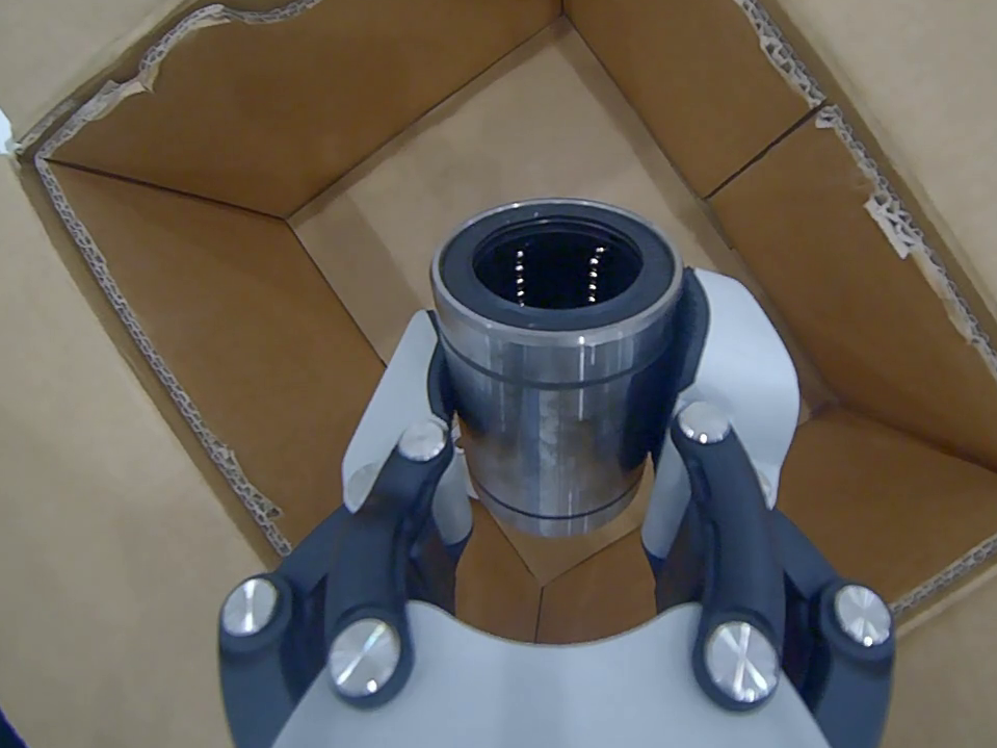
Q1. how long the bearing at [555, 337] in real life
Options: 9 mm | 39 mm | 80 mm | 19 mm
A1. 80 mm

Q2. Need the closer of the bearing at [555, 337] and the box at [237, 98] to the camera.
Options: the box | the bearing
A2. the bearing

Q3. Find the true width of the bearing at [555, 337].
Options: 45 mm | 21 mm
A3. 45 mm

